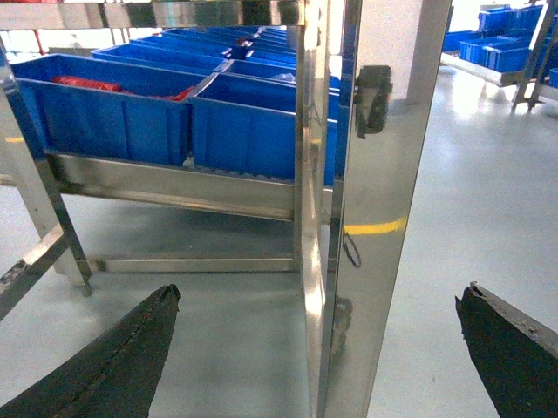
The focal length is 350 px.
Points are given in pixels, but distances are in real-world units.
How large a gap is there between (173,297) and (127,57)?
154.5 centimetres

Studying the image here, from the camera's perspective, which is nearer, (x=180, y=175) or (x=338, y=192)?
(x=338, y=192)

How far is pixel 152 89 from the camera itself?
1.09 meters

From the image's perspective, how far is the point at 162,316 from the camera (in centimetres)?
9.3

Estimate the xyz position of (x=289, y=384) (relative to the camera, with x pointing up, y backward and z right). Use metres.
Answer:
(-0.336, -0.696, 0.010)

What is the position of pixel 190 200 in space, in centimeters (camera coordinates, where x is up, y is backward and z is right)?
(4.1, -88.0, -23.7)

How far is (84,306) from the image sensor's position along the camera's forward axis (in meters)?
0.87

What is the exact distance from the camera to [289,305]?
0.88 m

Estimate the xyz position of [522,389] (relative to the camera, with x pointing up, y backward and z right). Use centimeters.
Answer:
(-3.8, -7.6, 5.2)

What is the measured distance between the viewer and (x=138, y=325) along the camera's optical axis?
83 millimetres

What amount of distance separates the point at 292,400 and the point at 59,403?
68.6cm

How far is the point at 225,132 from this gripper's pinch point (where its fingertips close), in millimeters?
793

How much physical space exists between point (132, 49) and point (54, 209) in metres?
0.91

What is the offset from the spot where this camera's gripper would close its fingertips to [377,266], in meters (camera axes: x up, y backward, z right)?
(-0.008, -0.116, 0.048)

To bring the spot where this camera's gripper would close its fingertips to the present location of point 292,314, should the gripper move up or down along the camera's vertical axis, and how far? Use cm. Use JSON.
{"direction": "down", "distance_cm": 21.7}

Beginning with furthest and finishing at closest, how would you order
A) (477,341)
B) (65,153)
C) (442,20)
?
(65,153) > (442,20) > (477,341)

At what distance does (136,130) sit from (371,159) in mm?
786

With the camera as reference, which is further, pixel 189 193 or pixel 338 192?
pixel 189 193

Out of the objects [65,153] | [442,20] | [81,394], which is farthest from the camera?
[65,153]

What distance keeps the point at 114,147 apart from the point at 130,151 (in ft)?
0.12

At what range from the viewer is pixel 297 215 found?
0.80 meters

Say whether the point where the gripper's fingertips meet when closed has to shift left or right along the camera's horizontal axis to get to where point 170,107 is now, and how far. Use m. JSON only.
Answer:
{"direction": "left", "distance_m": 0.270}

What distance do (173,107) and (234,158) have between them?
0.19m

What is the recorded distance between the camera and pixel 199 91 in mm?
865

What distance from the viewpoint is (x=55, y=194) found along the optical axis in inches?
30.04

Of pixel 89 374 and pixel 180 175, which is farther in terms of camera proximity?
pixel 180 175

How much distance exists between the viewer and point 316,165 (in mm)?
755
